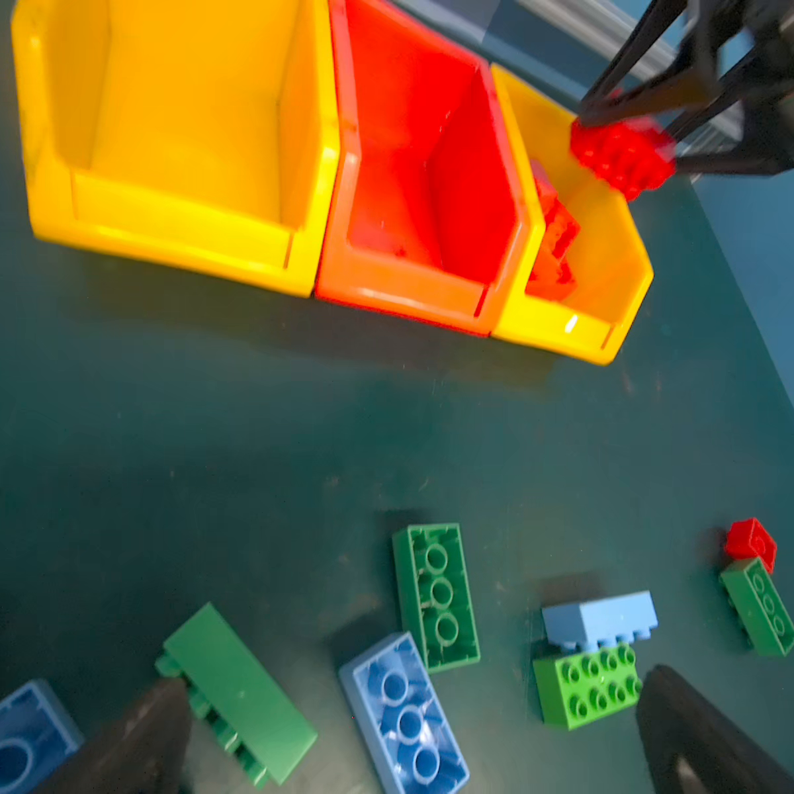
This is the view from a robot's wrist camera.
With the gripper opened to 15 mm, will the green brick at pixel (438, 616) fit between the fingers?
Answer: nope
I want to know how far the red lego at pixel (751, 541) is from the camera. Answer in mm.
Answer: Maybe 374 mm.
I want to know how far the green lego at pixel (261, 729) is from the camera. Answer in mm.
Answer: 159 mm.
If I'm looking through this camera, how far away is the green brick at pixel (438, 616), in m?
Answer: The depth is 0.217 m.
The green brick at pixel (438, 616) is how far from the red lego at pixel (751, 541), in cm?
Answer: Around 31.8 cm.
